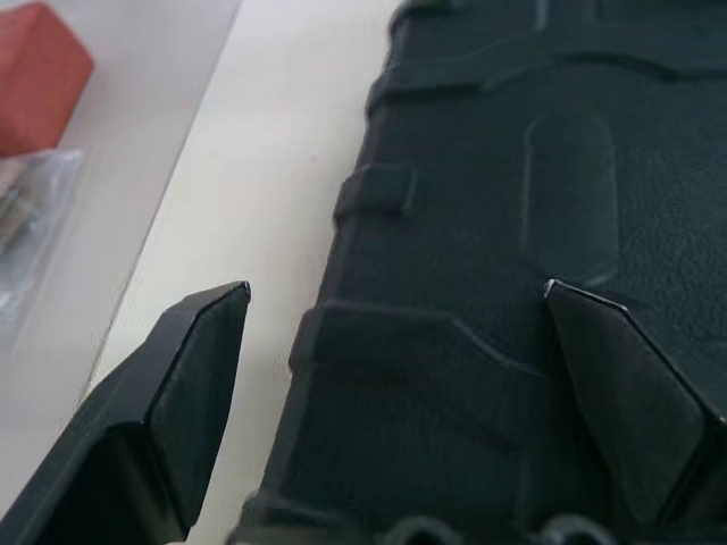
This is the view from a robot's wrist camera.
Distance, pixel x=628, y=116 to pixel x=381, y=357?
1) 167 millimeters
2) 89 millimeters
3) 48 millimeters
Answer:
2)
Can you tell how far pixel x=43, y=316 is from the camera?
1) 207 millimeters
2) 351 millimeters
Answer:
1)
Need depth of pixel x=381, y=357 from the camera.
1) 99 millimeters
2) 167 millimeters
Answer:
1)
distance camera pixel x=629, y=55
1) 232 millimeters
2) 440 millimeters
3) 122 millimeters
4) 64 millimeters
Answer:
3)
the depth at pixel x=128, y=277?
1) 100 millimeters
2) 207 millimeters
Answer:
2)
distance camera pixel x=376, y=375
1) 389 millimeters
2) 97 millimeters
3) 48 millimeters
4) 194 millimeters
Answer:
2)
